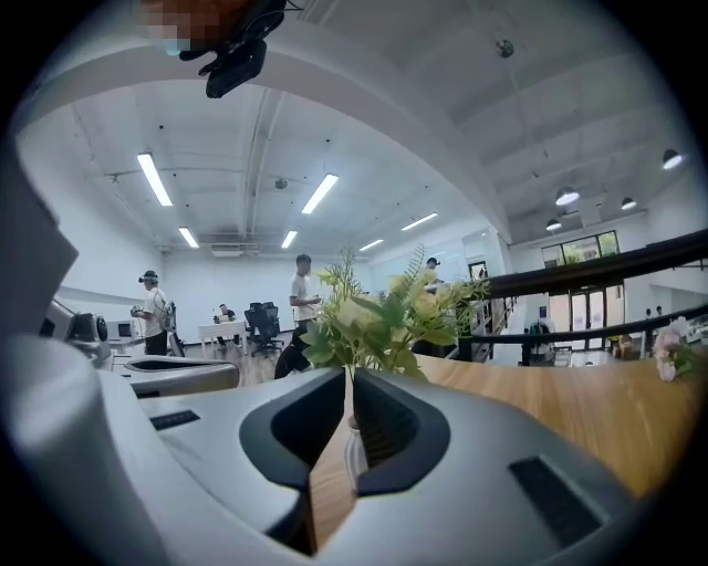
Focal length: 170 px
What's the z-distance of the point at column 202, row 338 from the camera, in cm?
Approx. 267.2 cm
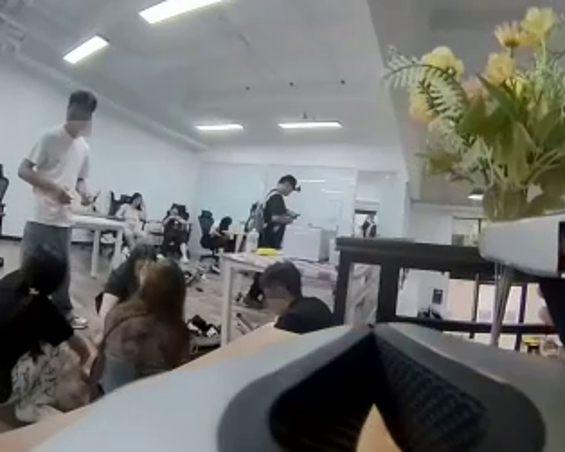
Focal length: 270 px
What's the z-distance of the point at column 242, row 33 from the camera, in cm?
Approx. 323.3 cm
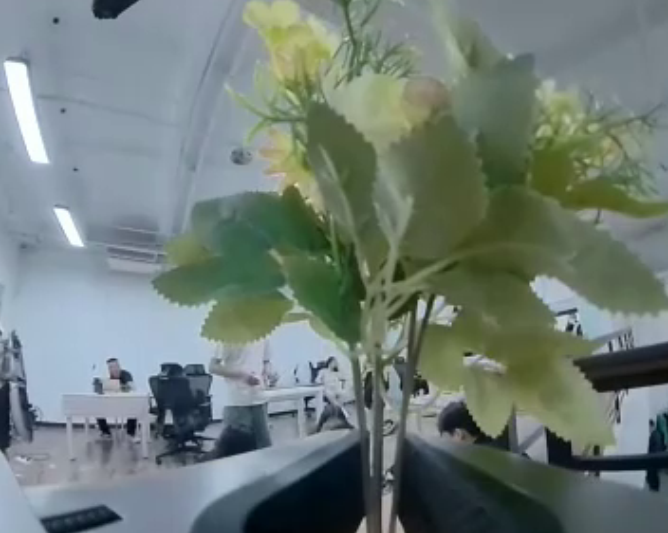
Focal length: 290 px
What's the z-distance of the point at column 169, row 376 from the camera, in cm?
Approx. 283.9 cm
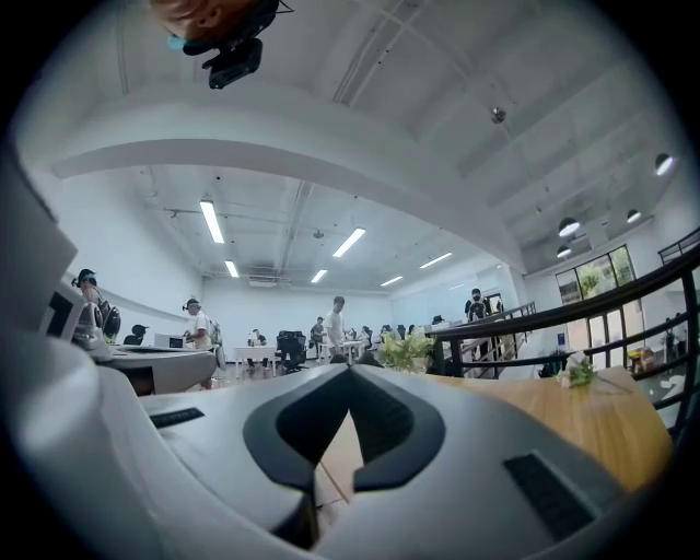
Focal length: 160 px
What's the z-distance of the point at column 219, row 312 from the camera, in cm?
Approx. 461.9 cm
